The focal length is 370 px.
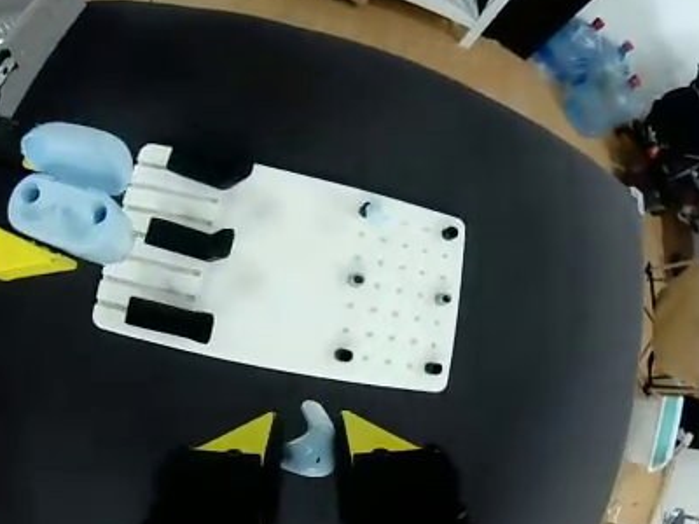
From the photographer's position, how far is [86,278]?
0.239 metres

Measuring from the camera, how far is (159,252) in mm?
255

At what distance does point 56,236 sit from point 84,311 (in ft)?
0.597

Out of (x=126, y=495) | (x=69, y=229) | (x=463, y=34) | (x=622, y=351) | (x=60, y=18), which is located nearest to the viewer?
(x=69, y=229)

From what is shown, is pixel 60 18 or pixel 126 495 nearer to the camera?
pixel 126 495

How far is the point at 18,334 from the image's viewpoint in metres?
0.211

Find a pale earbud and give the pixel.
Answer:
(310,441)

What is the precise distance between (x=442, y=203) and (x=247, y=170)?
0.186 meters

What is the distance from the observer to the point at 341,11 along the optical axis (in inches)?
52.26

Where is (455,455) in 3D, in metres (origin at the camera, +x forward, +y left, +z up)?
(0.300, -0.101, -0.177)

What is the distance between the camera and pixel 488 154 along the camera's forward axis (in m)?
0.376

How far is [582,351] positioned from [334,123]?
37.6 cm

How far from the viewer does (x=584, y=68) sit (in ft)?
4.742

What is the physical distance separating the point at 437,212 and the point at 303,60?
0.204m

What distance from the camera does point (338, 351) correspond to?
10.73 inches

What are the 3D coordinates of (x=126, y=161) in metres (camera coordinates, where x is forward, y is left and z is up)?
(0.101, 0.071, 0.034)

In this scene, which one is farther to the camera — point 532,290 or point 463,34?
point 463,34

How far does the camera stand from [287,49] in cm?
33.5
